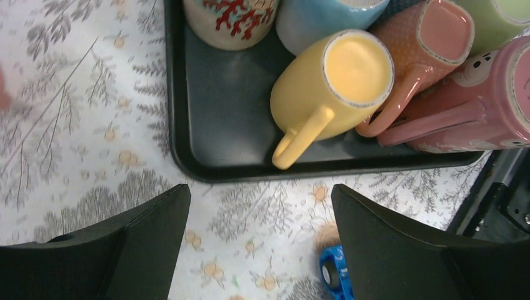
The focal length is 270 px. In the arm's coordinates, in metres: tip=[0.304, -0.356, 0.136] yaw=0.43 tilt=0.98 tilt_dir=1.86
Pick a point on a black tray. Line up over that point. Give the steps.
Black tray: pixel (225, 134)
Spot straight below the gripper: (241, 183)
Error right in the picture ≈ -0.015 m
Error up in the picture ≈ 0.047 m
Picture right, in the arm's axes = (cos(yaw), sin(yaw)) = (cos(0.43), sin(0.43)) = (0.909, 0.417)
Picture up, in the arm's axes = (-sin(yaw), cos(yaw)) = (-0.417, 0.909)
Move = error right × picture right + error up × picture up = -0.015 × (0.909, 0.417) + 0.047 × (-0.417, 0.909) = (-0.033, 0.036) m
Goal = tip + move = (0.304, -0.356) + (-0.033, 0.036) = (0.271, -0.320) m
Distance to move = √((-0.033)² + 0.036²) = 0.049 m
Lined up already (within 0.02 m)? 0.049 ≥ 0.02, so no
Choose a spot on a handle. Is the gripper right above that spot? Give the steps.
Handle: pixel (295, 143)
Spot straight below the gripper: (241, 183)
Error right in the picture ≈ 0.038 m
Error up in the picture ≈ 0.032 m
Picture right, in the arm's axes = (cos(yaw), sin(yaw)) = (cos(0.43), sin(0.43)) = (0.909, 0.417)
Picture up, in the arm's axes = (-sin(yaw), cos(yaw)) = (-0.417, 0.909)
Move = error right × picture right + error up × picture up = 0.038 × (0.909, 0.417) + 0.032 × (-0.417, 0.909) = (0.021, 0.045) m
Goal = tip + move = (0.304, -0.356) + (0.021, 0.045) = (0.325, -0.311) m
Distance to move = √(0.021² + 0.045²) = 0.050 m
Lined up (within 0.02 m)? 0.050 ≥ 0.02, so no
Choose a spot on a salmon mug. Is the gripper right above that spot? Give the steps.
Salmon mug: pixel (425, 35)
Spot straight below the gripper: (241, 183)
Error right in the picture ≈ 0.125 m
Error up in the picture ≈ 0.110 m
Picture right, in the arm's axes = (cos(yaw), sin(yaw)) = (cos(0.43), sin(0.43)) = (0.909, 0.417)
Picture up, in the arm's axes = (-sin(yaw), cos(yaw)) = (-0.417, 0.909)
Move = error right × picture right + error up × picture up = 0.125 × (0.909, 0.417) + 0.110 × (-0.417, 0.909) = (0.068, 0.152) m
Goal = tip + move = (0.304, -0.356) + (0.068, 0.152) = (0.372, -0.204) m
Distance to move = √(0.068² + 0.152²) = 0.167 m
Lined up (within 0.02 m)? 0.167 ≥ 0.02, so no
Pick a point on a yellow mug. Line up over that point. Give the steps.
Yellow mug: pixel (332, 87)
Spot straight below the gripper: (241, 183)
Error right in the picture ≈ 0.049 m
Error up in the picture ≈ 0.064 m
Picture right, in the arm's axes = (cos(yaw), sin(yaw)) = (cos(0.43), sin(0.43)) = (0.909, 0.417)
Picture up, in the arm's axes = (-sin(yaw), cos(yaw)) = (-0.417, 0.909)
Move = error right × picture right + error up × picture up = 0.049 × (0.909, 0.417) + 0.064 × (-0.417, 0.909) = (0.018, 0.079) m
Goal = tip + move = (0.304, -0.356) + (0.018, 0.079) = (0.322, -0.277) m
Distance to move = √(0.018² + 0.079²) = 0.081 m
Lined up already (within 0.02 m)? 0.081 ≥ 0.02, so no
